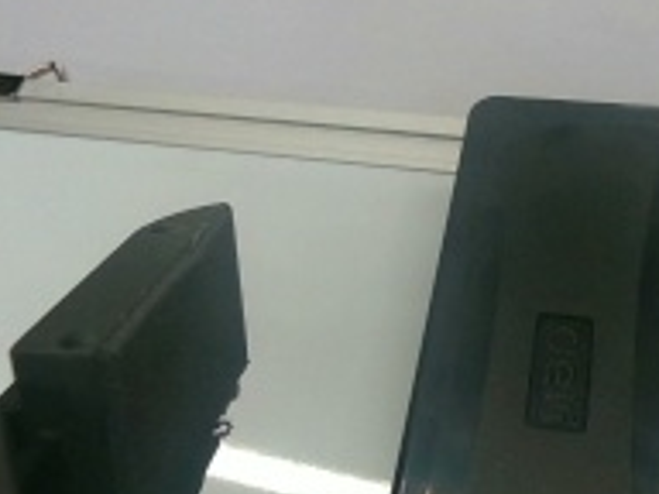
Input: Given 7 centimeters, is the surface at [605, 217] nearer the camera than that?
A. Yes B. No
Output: B
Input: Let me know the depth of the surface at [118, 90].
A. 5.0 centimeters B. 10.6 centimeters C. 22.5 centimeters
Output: C
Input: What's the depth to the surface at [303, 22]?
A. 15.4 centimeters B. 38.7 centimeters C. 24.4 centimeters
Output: C
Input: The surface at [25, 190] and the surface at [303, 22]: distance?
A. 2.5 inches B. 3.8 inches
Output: B
